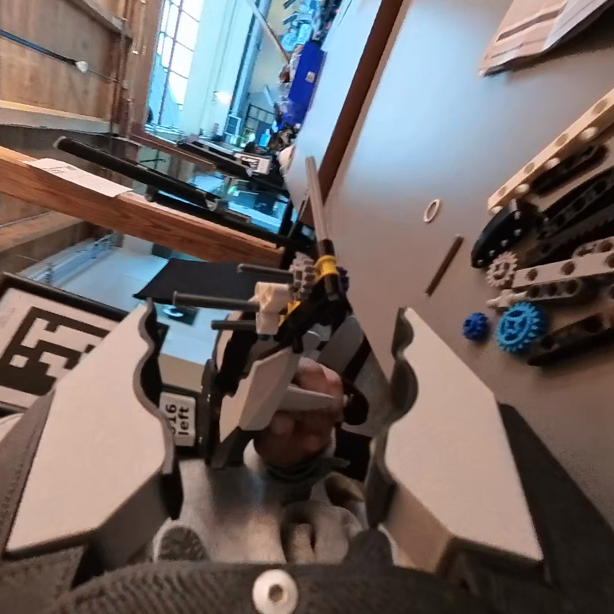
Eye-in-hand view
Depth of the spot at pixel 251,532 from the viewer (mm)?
Roughly 216 millimeters from the viewpoint.
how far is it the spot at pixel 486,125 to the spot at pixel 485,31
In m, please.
Just about 0.104 meters.
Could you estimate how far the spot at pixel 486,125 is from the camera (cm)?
It's roughly 26.1 centimeters from the lens.
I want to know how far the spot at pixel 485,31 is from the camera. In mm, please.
It's about 311 millimeters away.
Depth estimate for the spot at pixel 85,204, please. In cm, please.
Approximately 179.1 centimeters.
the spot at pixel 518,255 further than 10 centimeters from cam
Yes.
